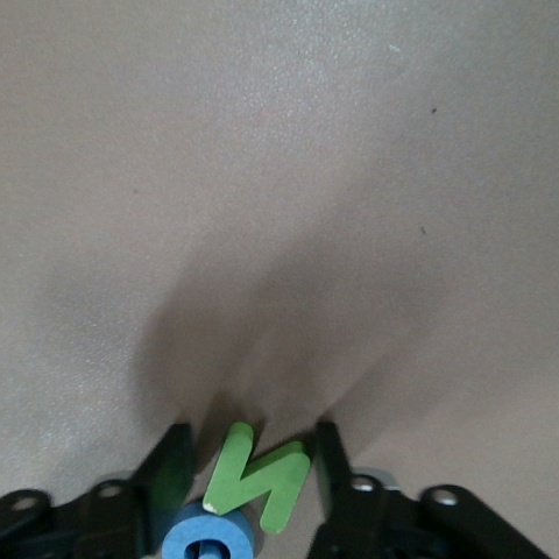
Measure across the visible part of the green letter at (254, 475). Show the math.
Actual span ≈ 2.9 cm
Edges: (216, 462), (298, 492)
Apparent span = √((298 - 216)² + (492 - 462)²) = 87 px
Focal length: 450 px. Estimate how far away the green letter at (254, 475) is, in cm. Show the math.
Distance = focal length · actual span / apparent span = 450 · 2.9 / 87 = 15.0 cm
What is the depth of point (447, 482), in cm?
15.9
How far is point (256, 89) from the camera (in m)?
0.134
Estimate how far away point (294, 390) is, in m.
0.152
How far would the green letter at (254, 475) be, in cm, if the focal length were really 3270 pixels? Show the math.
Distance = focal length · actual span / apparent span = 3270 · 2.9 / 87 = 109.0 cm
